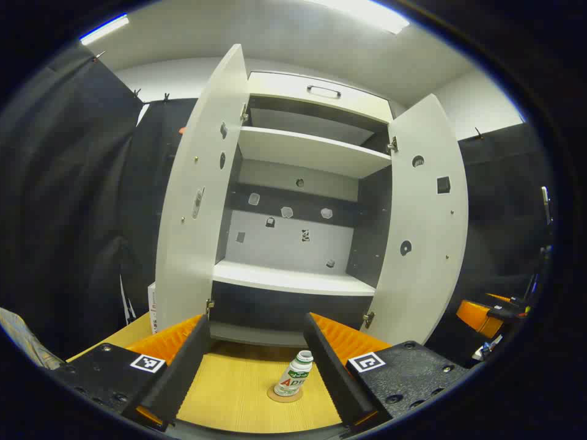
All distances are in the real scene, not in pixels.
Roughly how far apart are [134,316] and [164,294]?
1057 millimetres

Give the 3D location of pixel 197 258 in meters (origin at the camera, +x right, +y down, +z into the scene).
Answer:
(-0.164, 0.076, 0.304)

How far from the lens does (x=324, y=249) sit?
0.772 meters

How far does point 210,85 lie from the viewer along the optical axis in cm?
22.0

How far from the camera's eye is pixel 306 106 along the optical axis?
536 millimetres

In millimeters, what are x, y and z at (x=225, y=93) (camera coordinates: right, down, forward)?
(-115, -281, 286)

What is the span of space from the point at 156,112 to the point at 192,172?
1.123 m

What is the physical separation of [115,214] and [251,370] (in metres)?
0.967

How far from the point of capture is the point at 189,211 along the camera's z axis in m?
0.248

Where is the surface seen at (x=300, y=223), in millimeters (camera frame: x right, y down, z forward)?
(28, 18, 762)

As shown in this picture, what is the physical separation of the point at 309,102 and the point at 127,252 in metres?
1.112

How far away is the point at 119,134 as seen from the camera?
605mm

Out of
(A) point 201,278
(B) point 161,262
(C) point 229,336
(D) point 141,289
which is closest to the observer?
(B) point 161,262

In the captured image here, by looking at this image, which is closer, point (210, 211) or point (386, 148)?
point (210, 211)

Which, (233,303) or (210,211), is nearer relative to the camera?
(210,211)

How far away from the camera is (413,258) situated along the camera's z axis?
1.299ft

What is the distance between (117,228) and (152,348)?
0.999 metres

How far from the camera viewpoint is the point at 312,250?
76.3 centimetres

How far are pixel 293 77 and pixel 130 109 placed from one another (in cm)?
94.3

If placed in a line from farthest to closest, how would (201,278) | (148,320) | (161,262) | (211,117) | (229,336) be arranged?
(148,320) > (229,336) > (201,278) > (211,117) > (161,262)

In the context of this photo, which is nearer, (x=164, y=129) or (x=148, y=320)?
(x=148, y=320)

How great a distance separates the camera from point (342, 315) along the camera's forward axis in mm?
641

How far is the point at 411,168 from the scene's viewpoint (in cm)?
44.5
